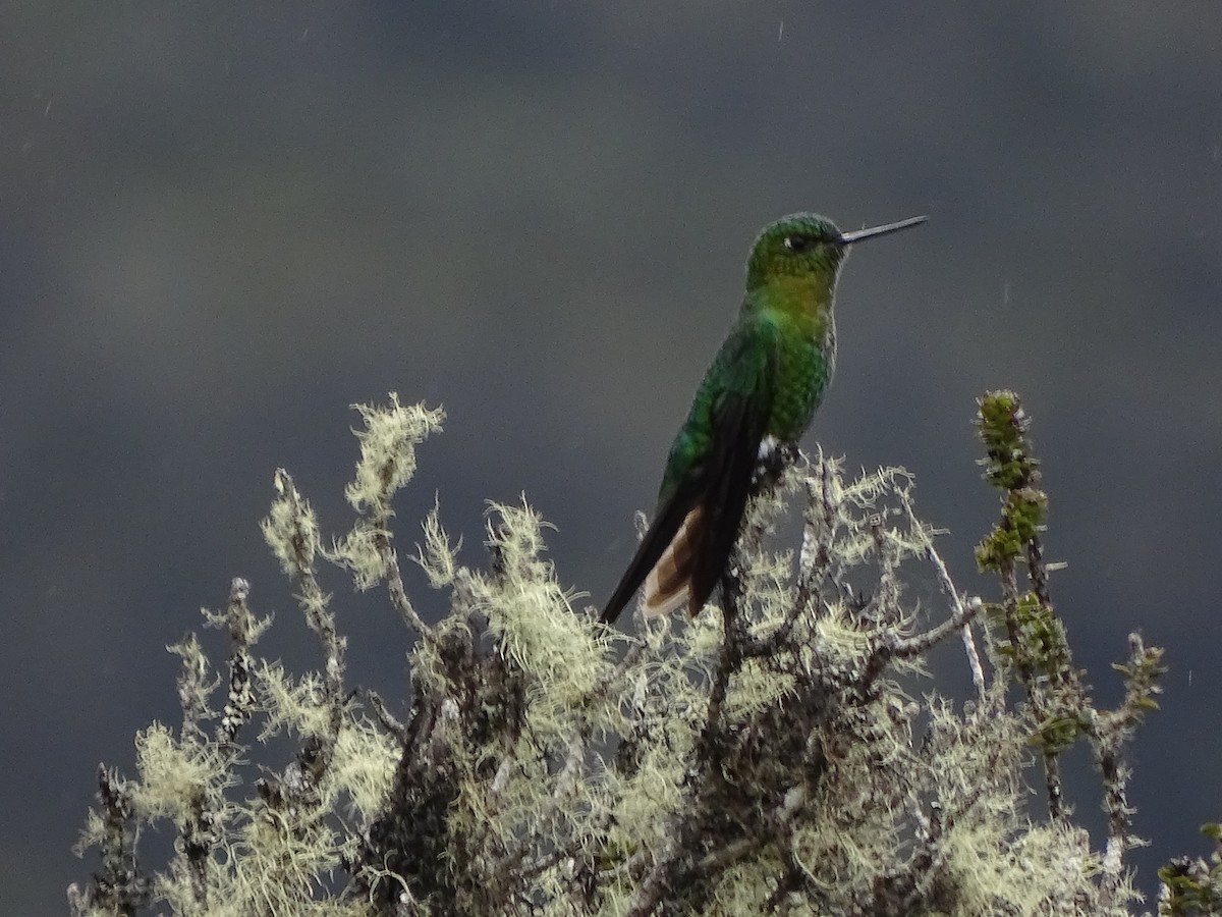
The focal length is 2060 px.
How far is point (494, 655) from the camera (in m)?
0.341
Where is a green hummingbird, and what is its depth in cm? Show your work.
Location: (744, 411)
Edges: (649, 612), (832, 224)
Size in pixels = √((832 − 649)² + (612 − 224)²) = 429 px
Actual size ≈ 9.5 cm
Depth = focal length × actual size / size in pixels = 2060 × 9.5 / 429 = 45.6 cm
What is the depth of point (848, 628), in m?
0.354
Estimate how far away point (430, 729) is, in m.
0.335
